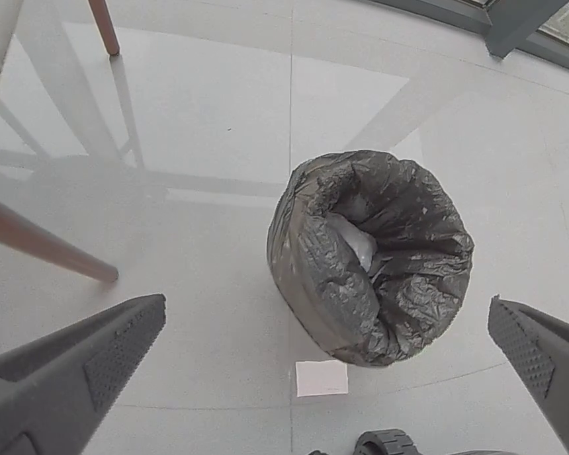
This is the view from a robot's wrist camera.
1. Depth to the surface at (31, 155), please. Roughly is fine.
50 cm
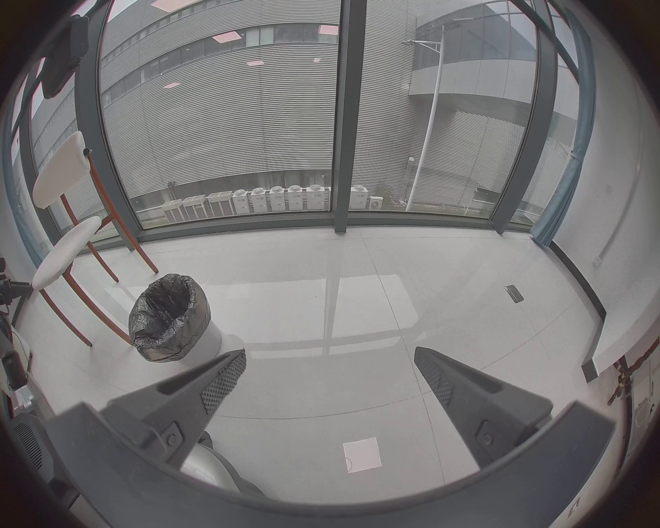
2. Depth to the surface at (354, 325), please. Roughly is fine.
61 cm
